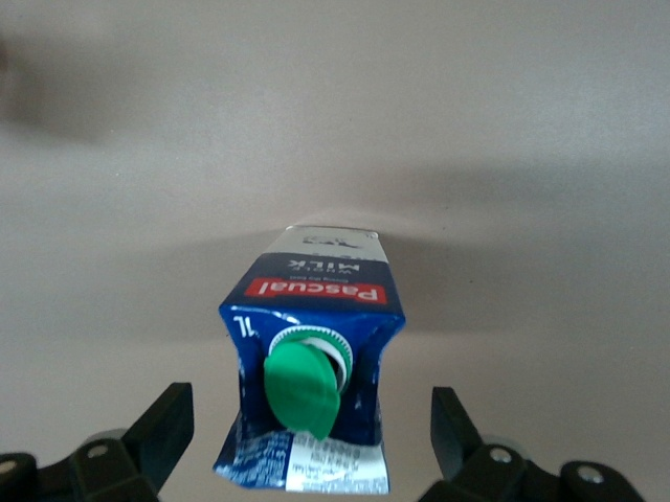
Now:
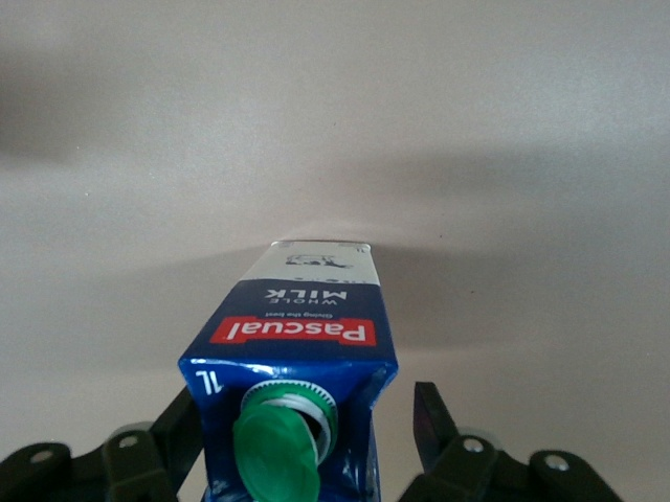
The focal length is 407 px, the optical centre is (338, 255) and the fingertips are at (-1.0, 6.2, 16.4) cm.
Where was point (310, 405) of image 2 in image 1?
[330, 347]
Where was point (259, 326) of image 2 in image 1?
[285, 285]
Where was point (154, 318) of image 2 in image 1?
[173, 293]
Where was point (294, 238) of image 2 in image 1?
[308, 224]
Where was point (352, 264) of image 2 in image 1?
[363, 245]
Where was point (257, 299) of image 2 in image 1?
[281, 266]
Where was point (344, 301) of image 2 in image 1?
[358, 272]
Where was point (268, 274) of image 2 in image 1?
[288, 249]
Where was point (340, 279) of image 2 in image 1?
[353, 256]
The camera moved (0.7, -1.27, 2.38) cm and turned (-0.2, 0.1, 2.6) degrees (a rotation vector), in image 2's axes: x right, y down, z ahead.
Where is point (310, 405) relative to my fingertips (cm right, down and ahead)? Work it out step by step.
Match in image 1: (330, 347)
Lens distortion: small
Corrected for the turn = (330, 347) rotated by (0.2, -0.1, -2.6) degrees = (333, 346)
Disparity in y = 346 - 405 = -59 px
Pixels from centre = 346 - 255 = 91 px
Depth = (focal length × move down - pixels from centre × move ahead) / disparity = (407 × (-1.27) - 91 × 2.38) / (-59) = (-516.89 - 216.58) / (-59) = -733.47 / (-59) = 12.4 cm
Right of the camera = (x - centre x) × depth / focal length = (310 - 338) × 12.4 / 407 = -0.9 cm
Down from the camera = (y - centre y) × depth / focal length = (405 - 255) × 12.4 / 407 = 4.6 cm
Offset = (right, down, depth) - fingertips = (-0.9, 4.6, 12.4) - (-1.0, 6.2, 16.4) = (0.1, -1.6, -4.0) cm
Between the fingers? no
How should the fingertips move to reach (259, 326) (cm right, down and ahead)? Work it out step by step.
Match in image 1: (285, 285)
Lens distortion: small
Corrected for the turn = (285, 285) rotated by (0.2, -0.1, -2.6) degrees = (286, 286)
Disparity in y = 286 - 326 = -40 px
Pixels from centre = 286 - 255 = 31 px
Depth = (focal length × move down - pixels from centre × move ahead) / disparity = (407 × (-1.27) - 31 × 2.38) / (-40) = (-516.89 - 73.78) / (-40) = -590.67 / (-40) = 14.8 cm
Right of the camera = (x - centre x) × depth / focal length = (259 - 338) × 14.8 / 407 = -2.9 cm
Down from the camera = (y - centre y) × depth / focal length = (326 - 255) × 14.8 / 407 = 2.6 cm
Offset = (right, down, depth) - fingertips = (-2.9, 2.6, 14.8) - (-1.0, 6.2, 16.4) = (-1.9, -3.6, -1.6) cm
Between the fingers? no
